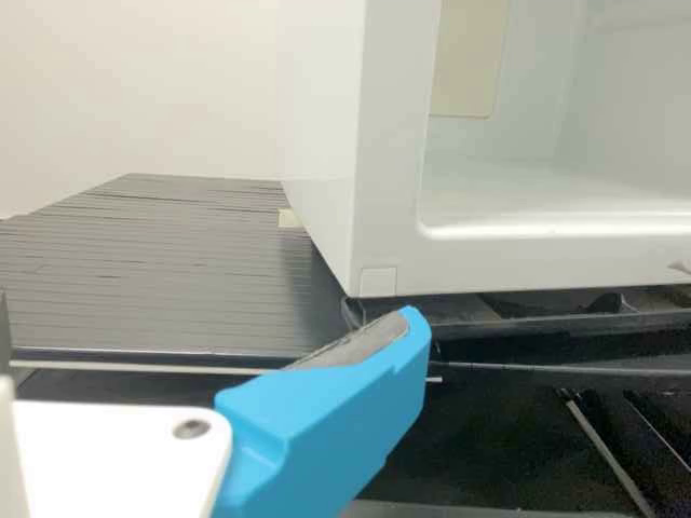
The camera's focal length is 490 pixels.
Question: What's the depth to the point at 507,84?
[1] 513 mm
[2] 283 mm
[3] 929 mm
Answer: 1

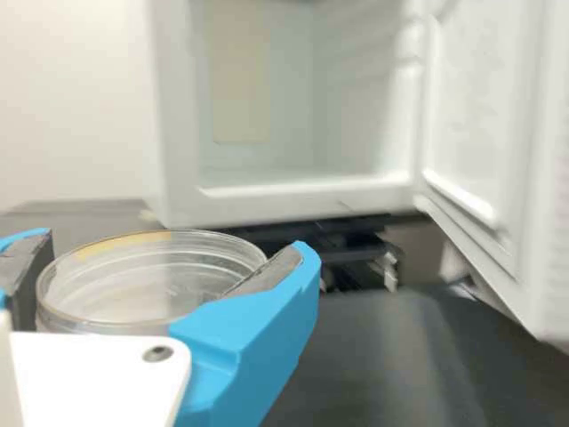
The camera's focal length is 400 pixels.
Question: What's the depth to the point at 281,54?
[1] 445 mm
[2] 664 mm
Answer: 2

